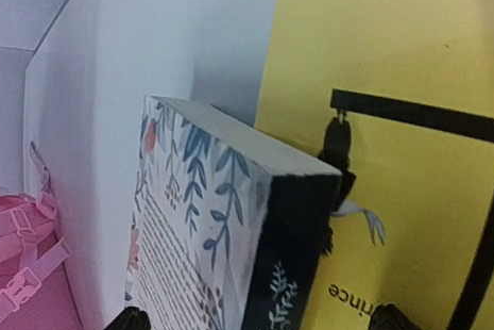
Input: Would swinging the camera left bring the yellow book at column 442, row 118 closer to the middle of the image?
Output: no
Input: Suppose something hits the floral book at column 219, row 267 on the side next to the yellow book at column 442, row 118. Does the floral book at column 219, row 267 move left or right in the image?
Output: left
